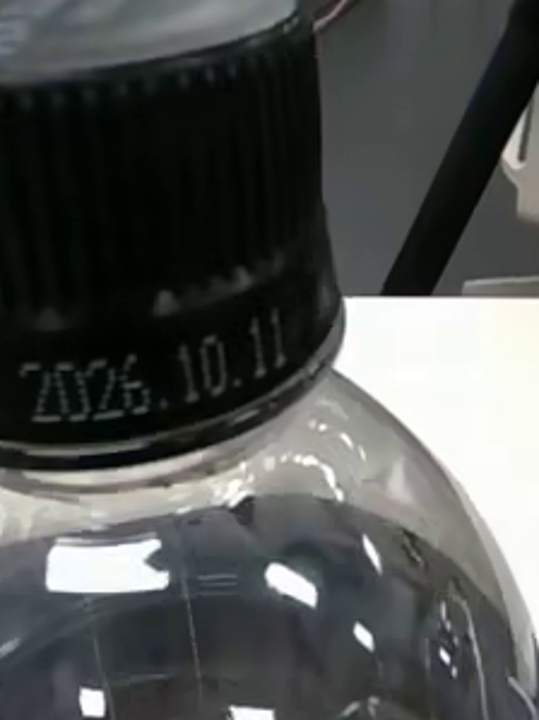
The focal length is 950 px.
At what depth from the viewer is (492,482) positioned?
0.997 feet

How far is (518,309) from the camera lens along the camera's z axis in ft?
1.32

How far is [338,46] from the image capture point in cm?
433.4

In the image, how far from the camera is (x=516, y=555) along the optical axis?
0.901 feet

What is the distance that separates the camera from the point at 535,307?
15.92 inches

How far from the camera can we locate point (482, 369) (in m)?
0.36

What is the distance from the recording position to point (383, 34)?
4532 mm

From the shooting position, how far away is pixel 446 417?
1.102 ft

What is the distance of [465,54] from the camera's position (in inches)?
162.96
